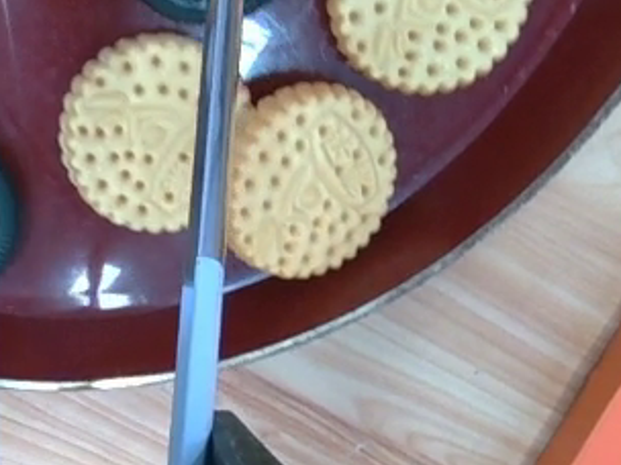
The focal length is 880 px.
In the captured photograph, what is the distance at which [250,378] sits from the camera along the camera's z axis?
256 millimetres

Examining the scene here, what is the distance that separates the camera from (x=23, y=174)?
217 mm

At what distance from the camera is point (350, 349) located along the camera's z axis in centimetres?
26.0

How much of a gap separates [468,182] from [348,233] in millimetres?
33

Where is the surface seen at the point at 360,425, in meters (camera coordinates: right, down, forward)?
(0.014, 0.058, 0.269)

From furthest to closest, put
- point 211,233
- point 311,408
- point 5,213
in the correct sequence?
point 311,408, point 5,213, point 211,233

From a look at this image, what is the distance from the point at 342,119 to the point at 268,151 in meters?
0.020

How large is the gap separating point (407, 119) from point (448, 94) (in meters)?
0.012

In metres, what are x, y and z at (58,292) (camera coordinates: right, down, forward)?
(-0.067, 0.016, 0.228)

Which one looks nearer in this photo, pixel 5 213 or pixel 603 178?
pixel 5 213

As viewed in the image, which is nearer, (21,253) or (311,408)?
(21,253)

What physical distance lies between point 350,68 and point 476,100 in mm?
36

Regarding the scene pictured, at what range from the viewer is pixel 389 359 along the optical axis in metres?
0.264

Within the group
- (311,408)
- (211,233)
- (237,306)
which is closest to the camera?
(211,233)

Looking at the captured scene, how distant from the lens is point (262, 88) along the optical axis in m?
0.226

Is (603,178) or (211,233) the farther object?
(603,178)

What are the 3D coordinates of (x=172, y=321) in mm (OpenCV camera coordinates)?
(-37, 24, 234)

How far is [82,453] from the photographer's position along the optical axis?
249mm

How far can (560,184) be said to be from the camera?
26.1cm

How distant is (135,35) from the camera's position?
0.215 metres

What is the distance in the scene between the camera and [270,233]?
8.60 inches

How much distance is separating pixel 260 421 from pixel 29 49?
12.5 centimetres
